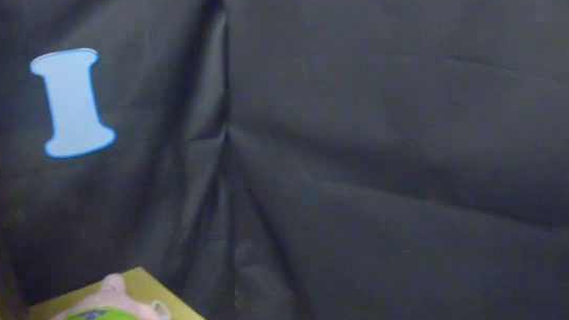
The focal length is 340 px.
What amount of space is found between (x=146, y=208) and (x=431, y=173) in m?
0.639

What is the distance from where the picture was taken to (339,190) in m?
0.716

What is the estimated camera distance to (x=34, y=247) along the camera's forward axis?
515 mm

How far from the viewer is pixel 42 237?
53.1 centimetres

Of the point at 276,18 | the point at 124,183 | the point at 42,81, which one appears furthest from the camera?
the point at 276,18

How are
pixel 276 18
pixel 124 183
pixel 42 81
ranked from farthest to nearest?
pixel 276 18
pixel 124 183
pixel 42 81

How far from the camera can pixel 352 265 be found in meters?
0.708

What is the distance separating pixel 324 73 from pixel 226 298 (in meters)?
0.769

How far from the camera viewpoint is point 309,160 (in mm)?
772

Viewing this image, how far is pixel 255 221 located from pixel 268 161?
0.669ft

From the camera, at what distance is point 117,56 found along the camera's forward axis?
700 millimetres

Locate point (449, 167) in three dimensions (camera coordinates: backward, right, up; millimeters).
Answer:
(-573, 309, 4)

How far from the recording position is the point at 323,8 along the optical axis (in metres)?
0.735

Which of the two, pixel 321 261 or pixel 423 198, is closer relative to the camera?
pixel 423 198

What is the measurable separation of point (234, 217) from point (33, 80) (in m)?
0.663

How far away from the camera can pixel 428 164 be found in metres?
0.598

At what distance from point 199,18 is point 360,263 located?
0.846 m

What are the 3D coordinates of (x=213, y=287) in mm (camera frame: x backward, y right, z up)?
(-886, -197, -417)

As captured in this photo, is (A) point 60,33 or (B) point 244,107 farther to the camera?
(B) point 244,107

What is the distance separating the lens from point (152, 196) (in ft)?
2.487

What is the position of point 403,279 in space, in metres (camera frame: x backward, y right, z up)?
(-0.635, 0.265, -0.261)

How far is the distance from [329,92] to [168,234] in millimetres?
553

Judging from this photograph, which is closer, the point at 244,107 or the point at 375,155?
the point at 375,155
